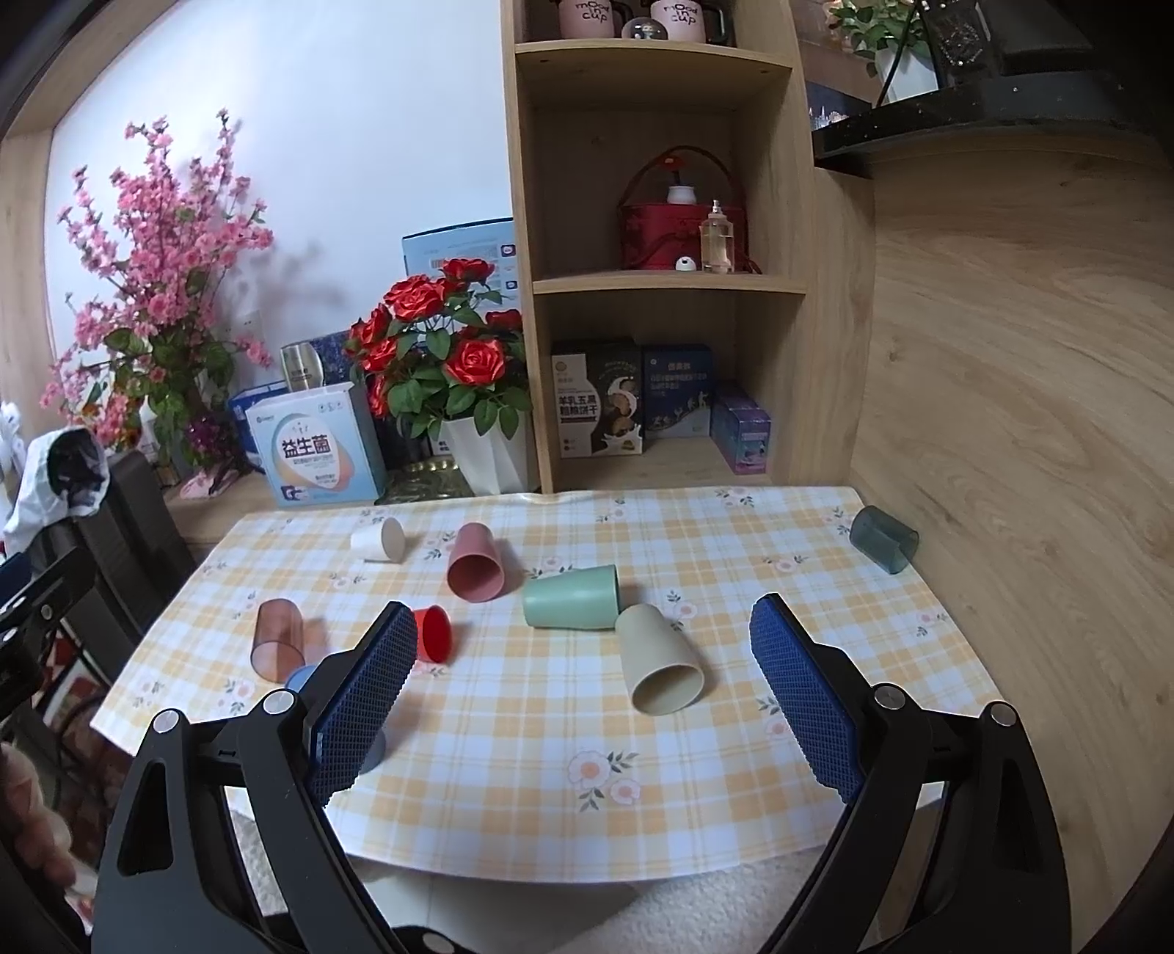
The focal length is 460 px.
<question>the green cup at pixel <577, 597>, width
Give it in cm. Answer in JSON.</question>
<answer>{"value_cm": 6.5}</answer>
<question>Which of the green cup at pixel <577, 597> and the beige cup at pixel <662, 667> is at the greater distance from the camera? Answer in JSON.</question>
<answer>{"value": "green cup"}</answer>
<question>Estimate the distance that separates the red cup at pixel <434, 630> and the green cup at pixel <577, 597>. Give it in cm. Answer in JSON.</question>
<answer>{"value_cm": 16.7}</answer>
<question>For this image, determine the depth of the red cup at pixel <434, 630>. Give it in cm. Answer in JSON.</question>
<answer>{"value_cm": 47.9}</answer>
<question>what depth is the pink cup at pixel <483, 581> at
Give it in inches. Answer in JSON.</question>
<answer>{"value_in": 23.2}</answer>
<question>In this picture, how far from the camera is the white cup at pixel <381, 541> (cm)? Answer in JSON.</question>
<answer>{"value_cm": 60.8}</answer>
